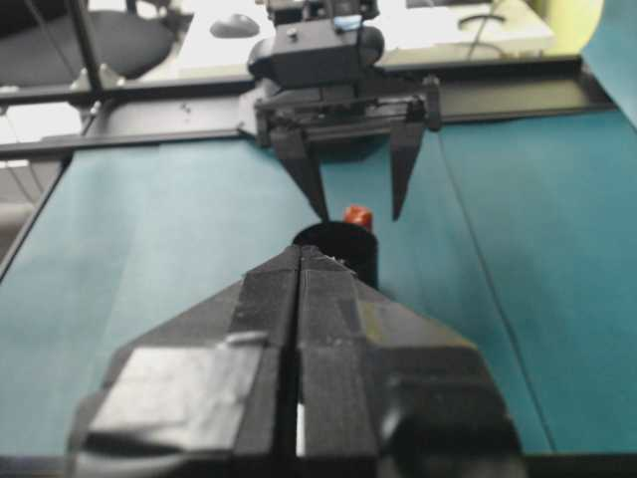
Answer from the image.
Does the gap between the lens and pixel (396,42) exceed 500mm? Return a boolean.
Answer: true
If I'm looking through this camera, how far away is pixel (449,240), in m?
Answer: Around 0.604m.
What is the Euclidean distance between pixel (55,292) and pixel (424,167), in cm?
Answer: I get 41.5cm.
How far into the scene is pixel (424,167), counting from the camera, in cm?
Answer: Maybe 71.9cm.
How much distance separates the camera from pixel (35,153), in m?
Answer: Somewhere near 0.795m.
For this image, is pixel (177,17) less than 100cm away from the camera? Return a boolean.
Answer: false
